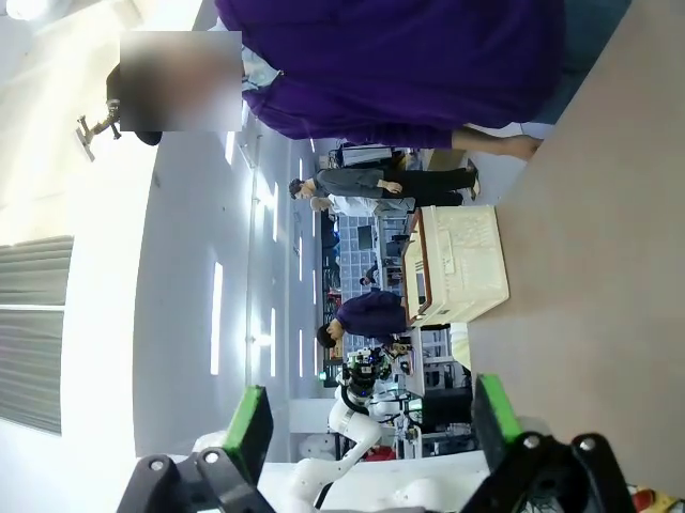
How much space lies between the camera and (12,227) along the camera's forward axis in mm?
2198

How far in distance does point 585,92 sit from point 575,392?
0.497 m

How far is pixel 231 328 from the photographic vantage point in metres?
3.140

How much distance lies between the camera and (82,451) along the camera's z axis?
1.716 m

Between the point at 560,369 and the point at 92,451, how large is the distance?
2.333 meters

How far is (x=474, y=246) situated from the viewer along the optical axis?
0.910 meters

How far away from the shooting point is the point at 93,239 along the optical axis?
2.076m

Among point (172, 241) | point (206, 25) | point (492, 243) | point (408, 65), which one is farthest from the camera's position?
point (206, 25)

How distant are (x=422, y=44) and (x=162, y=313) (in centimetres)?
218.8

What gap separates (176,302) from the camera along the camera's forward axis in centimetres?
239.2

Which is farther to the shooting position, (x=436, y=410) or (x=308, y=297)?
(x=308, y=297)

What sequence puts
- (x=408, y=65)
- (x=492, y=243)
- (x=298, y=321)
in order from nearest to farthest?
(x=408, y=65) < (x=492, y=243) < (x=298, y=321)

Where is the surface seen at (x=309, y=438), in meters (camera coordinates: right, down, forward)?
(-0.417, 2.261, 4.640)

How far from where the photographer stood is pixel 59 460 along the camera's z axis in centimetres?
168.8

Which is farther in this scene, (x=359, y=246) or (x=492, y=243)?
(x=359, y=246)

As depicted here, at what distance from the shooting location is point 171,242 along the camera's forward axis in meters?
2.383

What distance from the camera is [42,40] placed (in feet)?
8.189

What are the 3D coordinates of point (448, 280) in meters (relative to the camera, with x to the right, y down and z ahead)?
(0.250, 0.039, 0.883)

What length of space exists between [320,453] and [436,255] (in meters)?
4.471

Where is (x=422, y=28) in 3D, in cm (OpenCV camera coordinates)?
(13.2, -38.8, 54.5)

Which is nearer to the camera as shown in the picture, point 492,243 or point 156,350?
point 492,243

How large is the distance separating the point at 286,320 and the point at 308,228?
53.04 inches

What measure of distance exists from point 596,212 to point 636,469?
385 mm
